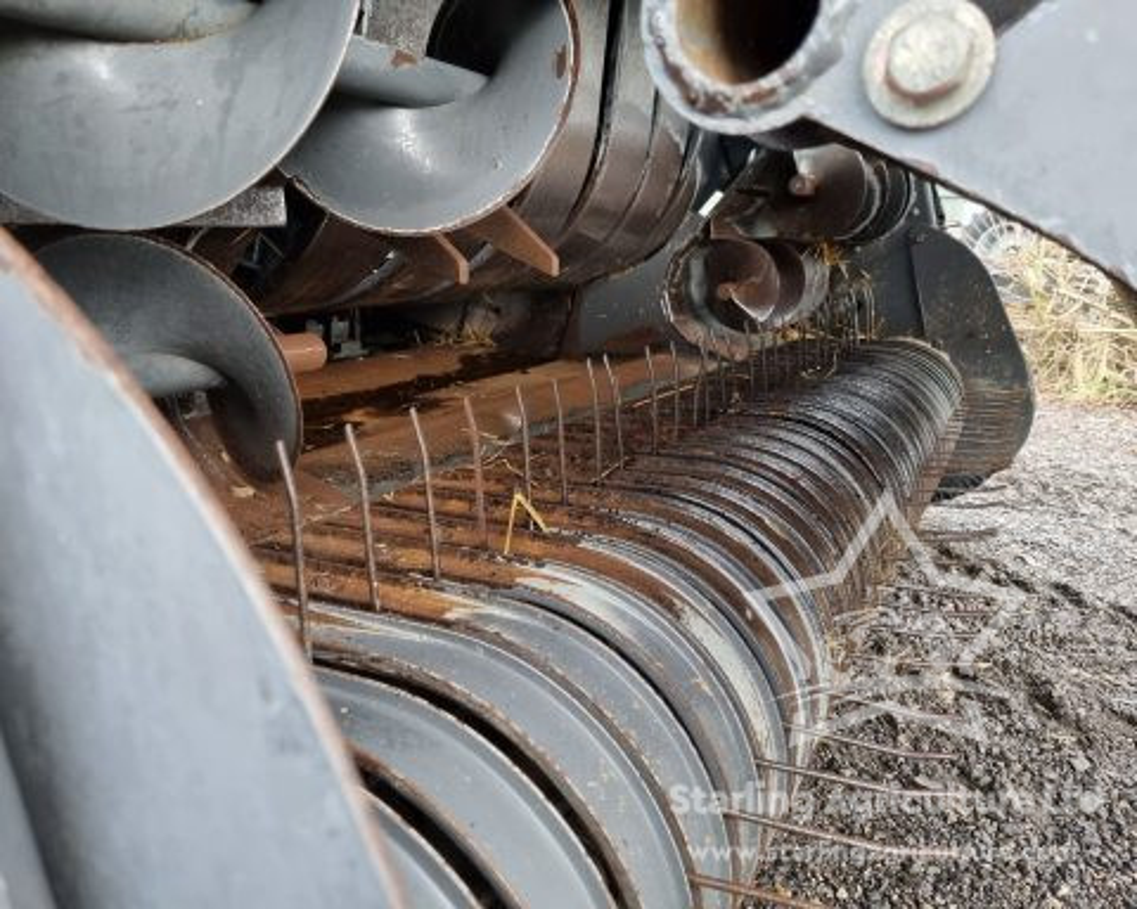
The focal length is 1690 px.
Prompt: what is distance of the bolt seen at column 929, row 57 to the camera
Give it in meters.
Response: That's 0.569 m.

